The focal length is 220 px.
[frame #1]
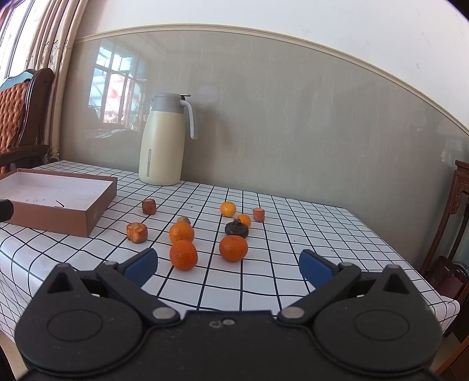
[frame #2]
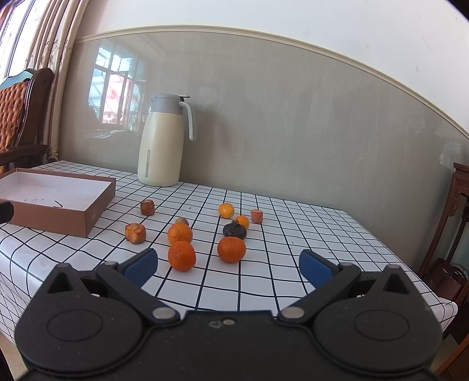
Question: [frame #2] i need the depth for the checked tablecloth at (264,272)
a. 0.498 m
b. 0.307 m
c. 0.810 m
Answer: b

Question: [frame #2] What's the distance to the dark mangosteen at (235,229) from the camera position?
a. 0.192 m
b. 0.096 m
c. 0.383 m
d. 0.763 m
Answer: c

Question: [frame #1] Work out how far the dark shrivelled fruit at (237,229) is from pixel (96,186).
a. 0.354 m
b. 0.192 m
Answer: a

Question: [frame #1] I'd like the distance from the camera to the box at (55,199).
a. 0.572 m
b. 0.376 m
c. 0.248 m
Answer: b

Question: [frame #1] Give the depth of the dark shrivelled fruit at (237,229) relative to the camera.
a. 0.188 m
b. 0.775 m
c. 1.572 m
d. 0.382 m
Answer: d

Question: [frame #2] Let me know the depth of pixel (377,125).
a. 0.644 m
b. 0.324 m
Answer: a

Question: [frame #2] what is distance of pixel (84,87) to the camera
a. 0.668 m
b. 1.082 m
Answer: a

